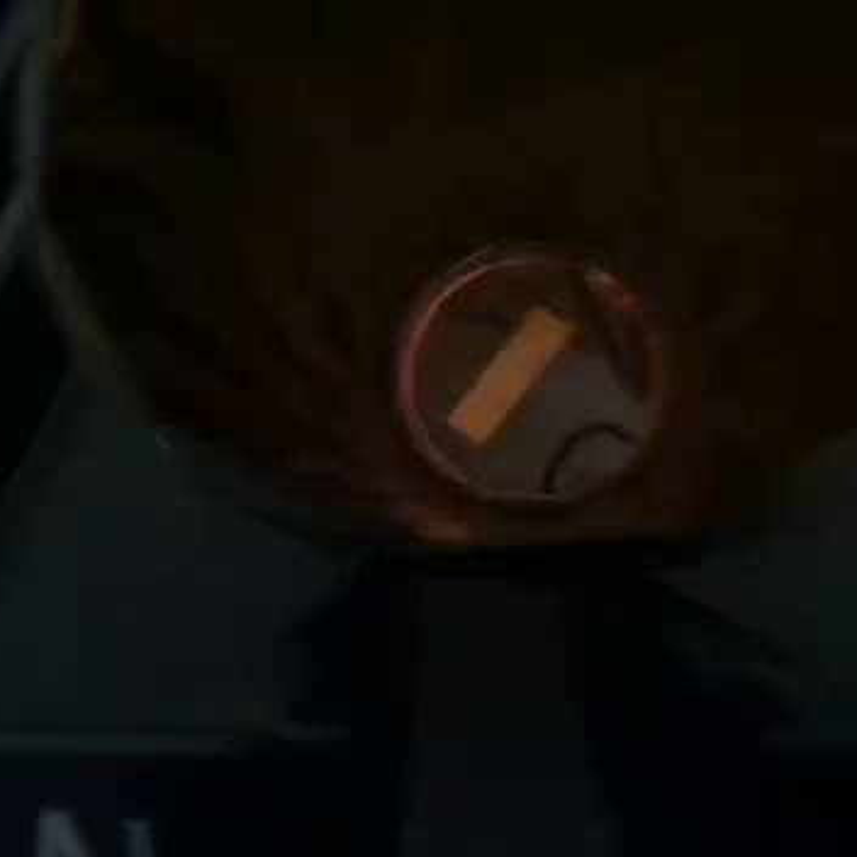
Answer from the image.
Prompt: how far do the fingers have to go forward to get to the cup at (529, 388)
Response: 2.4 in

